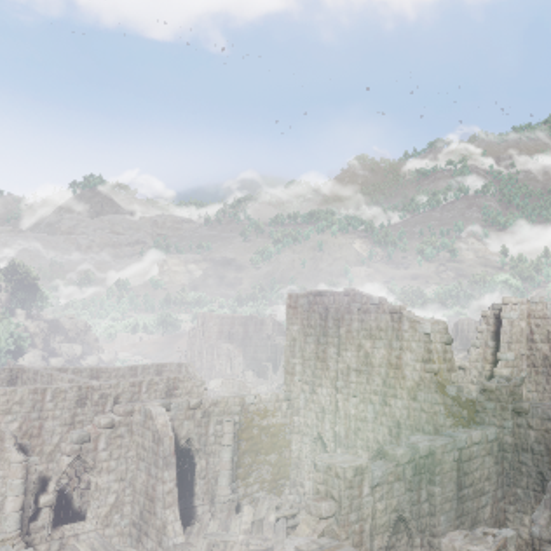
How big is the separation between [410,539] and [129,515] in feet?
47.2

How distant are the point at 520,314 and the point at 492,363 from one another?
12.4ft

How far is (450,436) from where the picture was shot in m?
21.9

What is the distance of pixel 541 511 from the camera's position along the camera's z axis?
1777cm

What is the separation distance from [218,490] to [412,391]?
11488 mm

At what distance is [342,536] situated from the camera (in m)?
17.5

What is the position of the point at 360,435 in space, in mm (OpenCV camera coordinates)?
(4800, 8528, 30965)

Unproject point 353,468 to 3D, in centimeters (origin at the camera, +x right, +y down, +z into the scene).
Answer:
(254, 587, 1783)

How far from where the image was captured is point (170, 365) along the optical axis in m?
45.8

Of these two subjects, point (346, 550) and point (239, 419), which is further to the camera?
point (239, 419)

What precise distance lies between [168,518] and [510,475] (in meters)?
14.6

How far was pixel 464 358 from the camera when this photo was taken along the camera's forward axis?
57661 millimetres

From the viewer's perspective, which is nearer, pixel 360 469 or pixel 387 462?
pixel 360 469

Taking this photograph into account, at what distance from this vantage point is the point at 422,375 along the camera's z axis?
91.4ft

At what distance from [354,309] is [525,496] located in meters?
12.4

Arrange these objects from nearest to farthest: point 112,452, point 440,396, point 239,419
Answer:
point 440,396
point 112,452
point 239,419

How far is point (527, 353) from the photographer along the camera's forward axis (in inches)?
1298

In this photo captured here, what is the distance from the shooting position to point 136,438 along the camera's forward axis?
95.7 feet

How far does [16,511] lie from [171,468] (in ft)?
19.6

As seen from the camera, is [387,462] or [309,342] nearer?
[387,462]

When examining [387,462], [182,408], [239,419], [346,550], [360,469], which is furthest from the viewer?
[239,419]

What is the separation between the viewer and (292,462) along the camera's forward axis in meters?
34.8

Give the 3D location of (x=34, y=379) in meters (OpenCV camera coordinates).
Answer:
(-14.45, 6.21, 38.41)
